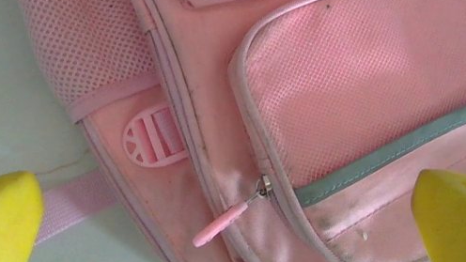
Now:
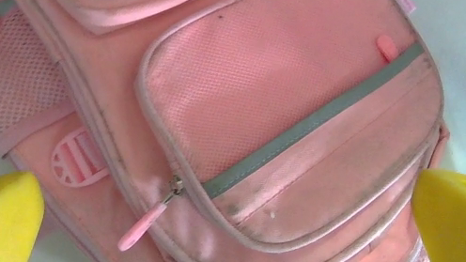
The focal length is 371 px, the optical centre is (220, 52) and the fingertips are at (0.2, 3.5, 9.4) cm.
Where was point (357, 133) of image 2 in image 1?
[464, 158]
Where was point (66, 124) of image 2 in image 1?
[143, 98]
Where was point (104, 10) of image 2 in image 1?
out of view
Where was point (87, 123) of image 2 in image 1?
[173, 101]
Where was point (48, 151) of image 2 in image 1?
[122, 124]
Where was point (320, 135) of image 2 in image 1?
[424, 155]
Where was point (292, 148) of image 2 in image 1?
[393, 165]
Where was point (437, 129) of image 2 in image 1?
out of view
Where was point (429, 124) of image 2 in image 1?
out of view
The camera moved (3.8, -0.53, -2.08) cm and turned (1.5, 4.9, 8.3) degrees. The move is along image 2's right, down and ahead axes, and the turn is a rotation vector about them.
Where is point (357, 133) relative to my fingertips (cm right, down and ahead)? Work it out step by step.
Match in image 1: (464, 158)
Lens distortion: small
Corrected for the turn = (464, 158) rotated by (-1.5, -4.9, -8.3) degrees = (435, 130)
Parallax in x = 435 − 357 = 78 px
Pixels from centre = 435 − 220 = 215 px
Depth = (focal length × move right − pixels from centre × move ahead) ÷ parallax = (371 × 3.8 − 215 × (-2.08)) ÷ 78 = (1409.8 − (-447.2)) ÷ 78 = 1857 ÷ 78 = 23.8 cm
Right of the camera = (x − centre x) × depth ÷ focal length = (357 − 220) × 23.8 ÷ 371 = 8.8 cm
Down from the camera = (y − centre y) × depth ÷ focal length = (133 − 52) × 23.8 ÷ 371 = 5.2 cm
From the fingertips = (right, down, depth) − fingertips = (8.8, 5.2, 23.8) − (0.2, 3.5, 9.4) = (8.6, 1.7, 14.4) cm
Is that point where the fingertips would close? no
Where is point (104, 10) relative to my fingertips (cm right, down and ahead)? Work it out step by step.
Match in image 1: out of view, so can't triangulate
Estimated depth ≈ 20.2 cm
Right of the camera = (x − centre x) × depth ÷ focal length = (104 − 220) × 20.2 ÷ 371 = -6.3 cm
Down from the camera = (y − centre y) × depth ÷ focal length = (10 − 52) × 20.2 ÷ 371 = -2.3 cm
From the fingertips = (right, down, depth) − fingertips = (-6.3, -2.3, 20.2) − (0.2, 3.5, 9.4) = (-6.5, -5.8, 10.8) cm
Is that point where the fingertips would close? no
